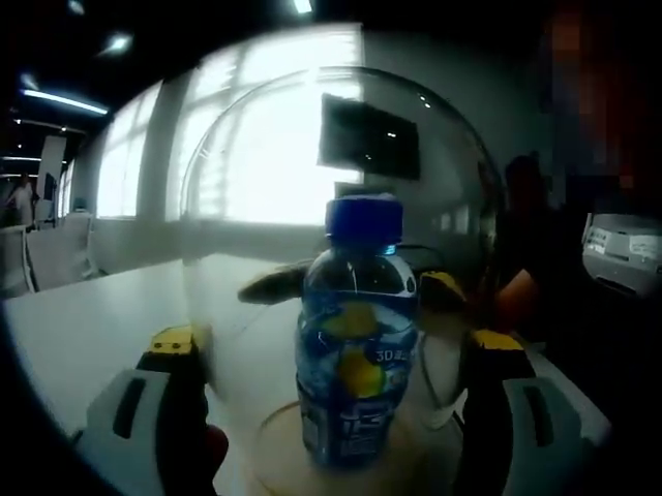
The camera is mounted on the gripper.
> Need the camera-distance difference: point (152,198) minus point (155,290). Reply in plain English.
Something like 1.23 m.
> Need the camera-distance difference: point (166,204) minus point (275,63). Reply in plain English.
Something like 0.22 m.
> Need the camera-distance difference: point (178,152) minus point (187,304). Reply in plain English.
Something like 1.19 m.
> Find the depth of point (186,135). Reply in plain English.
1.60 m, roughly.
